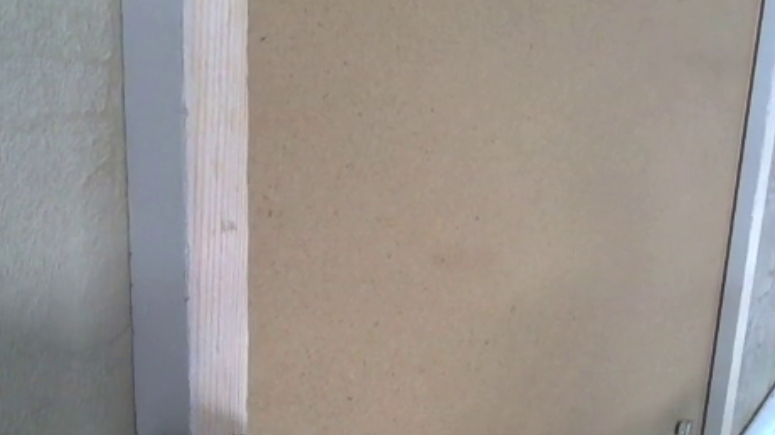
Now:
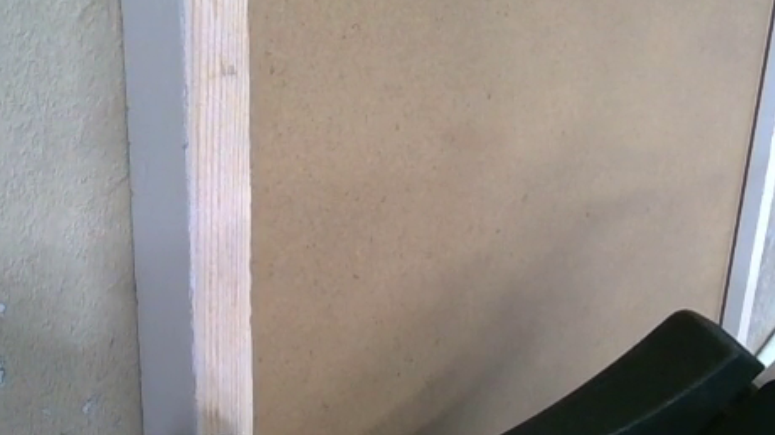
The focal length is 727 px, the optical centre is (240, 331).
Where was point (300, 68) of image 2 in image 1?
[297, 209]
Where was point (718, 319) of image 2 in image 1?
[704, 401]
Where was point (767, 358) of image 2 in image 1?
out of view
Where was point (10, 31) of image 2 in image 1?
[25, 202]
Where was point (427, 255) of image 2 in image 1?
[418, 370]
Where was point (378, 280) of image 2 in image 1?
[371, 399]
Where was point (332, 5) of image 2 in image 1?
[328, 149]
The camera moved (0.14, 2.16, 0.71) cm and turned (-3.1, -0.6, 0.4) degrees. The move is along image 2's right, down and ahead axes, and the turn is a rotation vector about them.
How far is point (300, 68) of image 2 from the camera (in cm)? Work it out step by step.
Same point in image 1: (297, 209)
Lens distortion: small
Without the rotation = (297, 209) rotated by (3.1, 0.6, -0.4) degrees = (304, 168)
Parallax in y = 168 - 68 = 100 px
Pixels from centre = 168 - 331 = -163 px
Depth = (focal length · move down - pixels from centre · move ahead) / parallax = (727 · 2.16 - (-163) · 0.71) / 100 = (1570.32 - (-115.73)) / 100 = 1686.05 / 100 = 16.9 cm
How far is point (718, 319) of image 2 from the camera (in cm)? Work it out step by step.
Same point in image 1: (704, 401)
Lens distortion: small
Without the rotation = (704, 401) rotated by (3.1, 0.6, -0.4) degrees = (713, 359)
Parallax in y = 359 - 319 = 40 px
Pixels from centre = 359 - 331 = 28 px
Depth = (focal length · move down - pixels from centre · move ahead) / parallax = (727 · 2.16 - 28 · 0.71) / 40 = (1570.32 - 19.88) / 40 = 1550.44 / 40 = 38.8 cm
